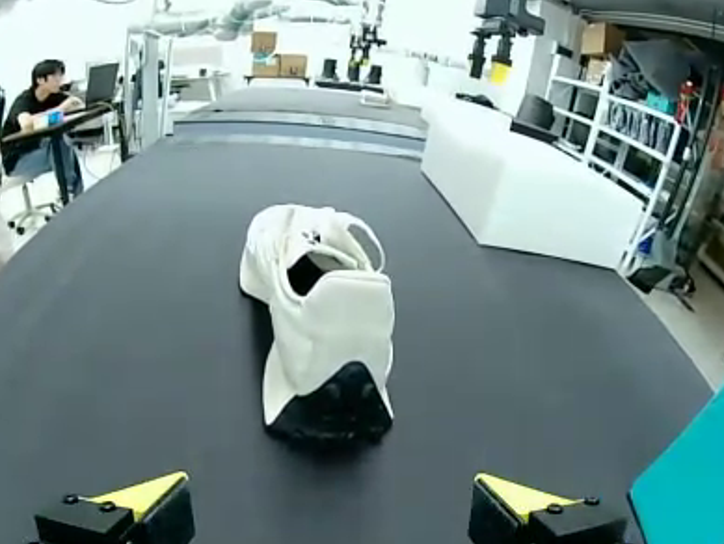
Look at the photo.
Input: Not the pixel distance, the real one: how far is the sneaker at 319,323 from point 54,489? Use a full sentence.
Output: The actual distance between the sneaker at 319,323 and point 54,489 is close to 210 millimetres.
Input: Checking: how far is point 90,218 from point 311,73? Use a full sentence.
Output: A string stretched from point 90,218 to point 311,73 would measure 4017 millimetres.
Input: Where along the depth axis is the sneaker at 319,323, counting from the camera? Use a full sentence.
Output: The sneaker at 319,323 appears at a camera distance of 207 millimetres.
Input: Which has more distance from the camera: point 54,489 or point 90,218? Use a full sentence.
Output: Comparing point 54,489 and point 90,218, the more distant object is point 90,218.
